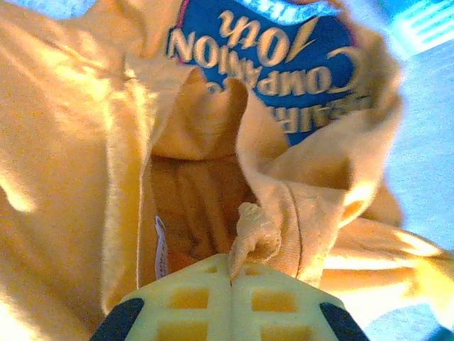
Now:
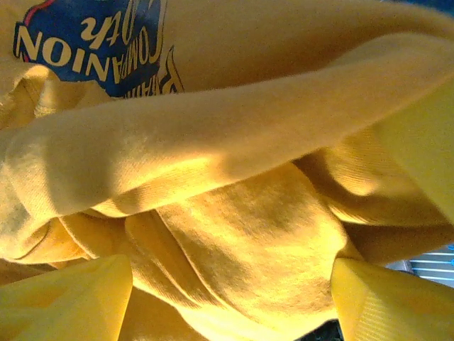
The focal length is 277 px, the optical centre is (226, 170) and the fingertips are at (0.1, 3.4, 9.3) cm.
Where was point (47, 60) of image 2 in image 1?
[201, 61]
